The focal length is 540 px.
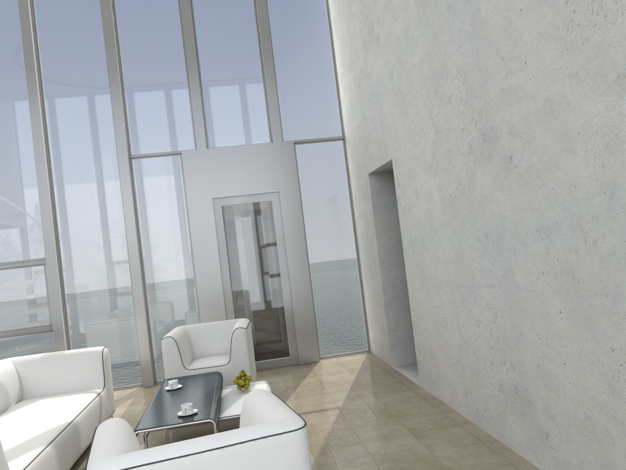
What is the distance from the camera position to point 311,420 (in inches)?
171

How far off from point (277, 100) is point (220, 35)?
3.48ft

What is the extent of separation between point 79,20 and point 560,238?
20.0 feet

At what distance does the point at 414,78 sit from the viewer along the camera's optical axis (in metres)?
4.23

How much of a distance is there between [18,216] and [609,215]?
6131mm

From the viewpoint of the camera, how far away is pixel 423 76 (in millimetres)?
4024

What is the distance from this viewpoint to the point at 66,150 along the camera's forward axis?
636 cm

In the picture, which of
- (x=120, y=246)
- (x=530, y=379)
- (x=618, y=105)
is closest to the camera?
(x=618, y=105)

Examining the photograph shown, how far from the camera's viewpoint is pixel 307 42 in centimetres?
683

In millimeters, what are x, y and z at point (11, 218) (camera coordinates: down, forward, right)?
(-194, 6244, -3475)

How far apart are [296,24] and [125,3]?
2078 millimetres

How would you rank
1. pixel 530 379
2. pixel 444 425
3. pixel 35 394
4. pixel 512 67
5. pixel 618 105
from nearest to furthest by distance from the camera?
pixel 618 105, pixel 512 67, pixel 530 379, pixel 444 425, pixel 35 394

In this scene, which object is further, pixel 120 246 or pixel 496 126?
pixel 120 246

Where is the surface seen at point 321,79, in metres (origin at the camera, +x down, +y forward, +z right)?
(-1.96, 6.84, 0.11)

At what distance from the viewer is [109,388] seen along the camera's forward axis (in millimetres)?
4853

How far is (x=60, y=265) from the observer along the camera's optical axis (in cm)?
628

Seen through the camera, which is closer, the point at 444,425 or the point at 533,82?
the point at 533,82

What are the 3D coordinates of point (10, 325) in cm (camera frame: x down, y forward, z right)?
(104, 619, -346)

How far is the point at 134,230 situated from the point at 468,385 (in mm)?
4181

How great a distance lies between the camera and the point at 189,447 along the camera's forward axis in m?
1.97

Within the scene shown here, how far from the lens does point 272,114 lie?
6.61m

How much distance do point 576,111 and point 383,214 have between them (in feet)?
11.8
